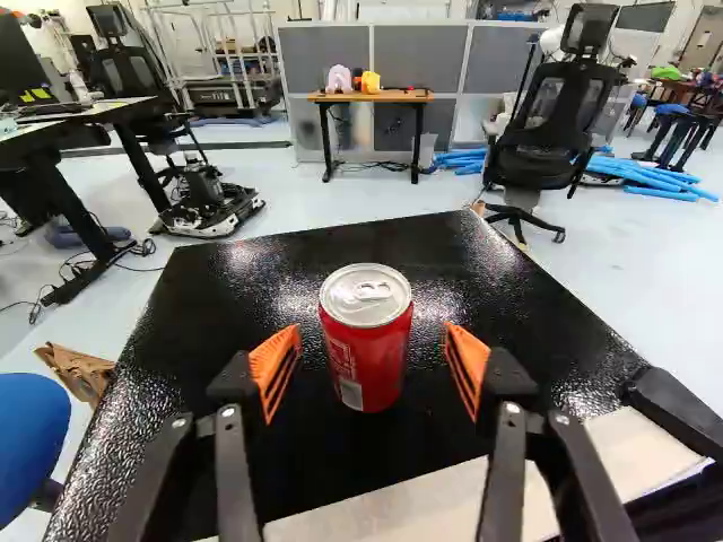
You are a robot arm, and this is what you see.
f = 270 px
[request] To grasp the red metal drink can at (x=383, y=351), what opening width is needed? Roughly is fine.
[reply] I'd put it at 2 inches.
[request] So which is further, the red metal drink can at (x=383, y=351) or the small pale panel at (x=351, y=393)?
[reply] That's the small pale panel.
